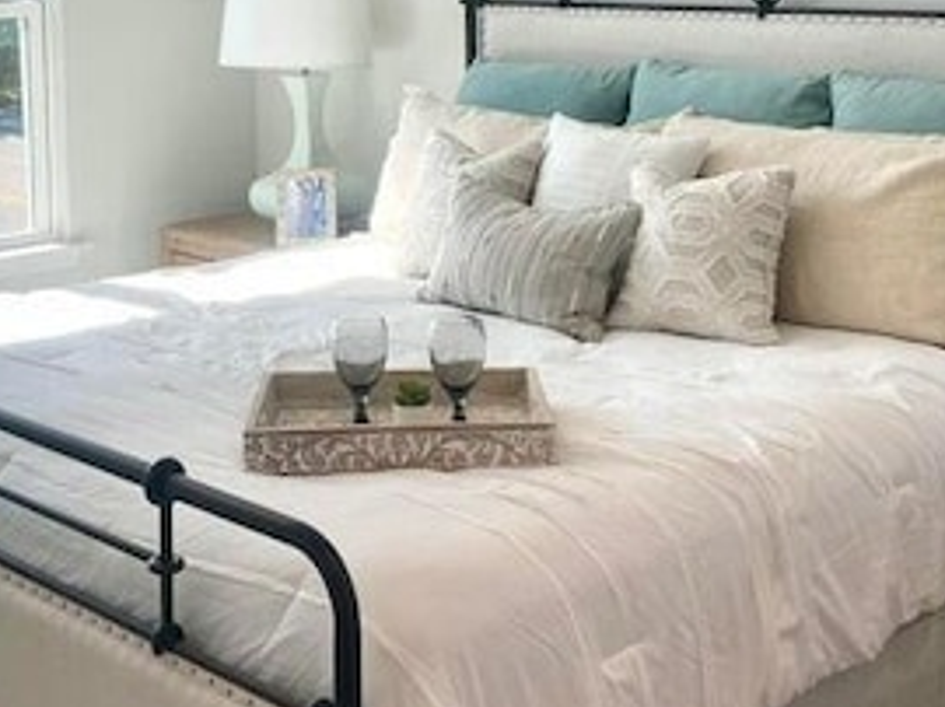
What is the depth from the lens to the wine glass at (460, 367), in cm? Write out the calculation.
Edge pixels: (460, 310), (455, 422)
True size parallel to the image plane ~ 16.7 cm
Size in pixels = sqrt((460 - 455)**2 + (422 - 310)**2) = 112 px
Focal length ~ 1660 px
Distance = focal length * true size / size in pixels = 1660 * 16.7 / 112 = 247.5 cm
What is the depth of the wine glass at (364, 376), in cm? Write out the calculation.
Edge pixels: (360, 316), (360, 424)
True size parallel to the image plane ~ 16.0 cm
Size in pixels = 424 - 316 = 108 px
Distance = focal length * true size / size in pixels = 1660 * 16.0 / 108 = 245.9 cm
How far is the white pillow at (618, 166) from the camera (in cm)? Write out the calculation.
Edge pixels: (543, 139), (704, 163)
True size parallel to the image plane ~ 34.2 cm
Size in pixels = sqrt((704 - 543)**2 + (163 - 139)**2) = 163 px
Distance = focal length * true size / size in pixels = 1660 * 34.2 / 163 = 348.3 cm
